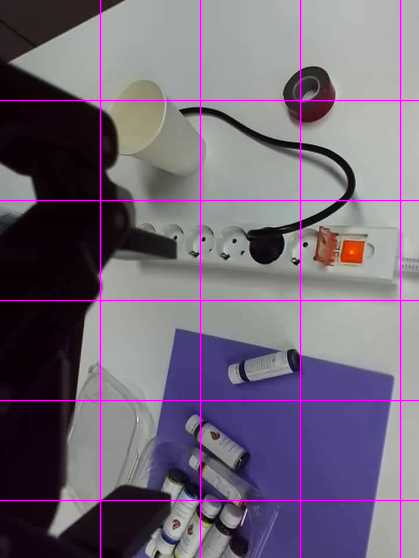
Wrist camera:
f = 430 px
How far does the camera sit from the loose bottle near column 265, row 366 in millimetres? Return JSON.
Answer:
{"value_mm": 446}
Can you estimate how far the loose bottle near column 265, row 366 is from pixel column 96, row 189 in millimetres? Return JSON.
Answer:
{"value_mm": 363}
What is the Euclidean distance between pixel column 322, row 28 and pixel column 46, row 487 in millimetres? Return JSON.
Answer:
{"value_mm": 551}
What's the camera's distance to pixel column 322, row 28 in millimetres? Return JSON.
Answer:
{"value_mm": 500}
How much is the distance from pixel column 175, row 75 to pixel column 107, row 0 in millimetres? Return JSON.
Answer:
{"value_mm": 829}
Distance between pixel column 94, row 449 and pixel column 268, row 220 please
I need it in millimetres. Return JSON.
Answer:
{"value_mm": 383}
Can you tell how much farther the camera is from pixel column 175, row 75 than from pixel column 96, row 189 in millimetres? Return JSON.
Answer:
{"value_mm": 493}
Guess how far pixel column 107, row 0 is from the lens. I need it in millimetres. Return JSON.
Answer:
{"value_mm": 1228}
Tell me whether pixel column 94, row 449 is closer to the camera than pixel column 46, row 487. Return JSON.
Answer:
{"value": false}
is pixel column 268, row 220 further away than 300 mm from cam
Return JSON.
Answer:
{"value": true}
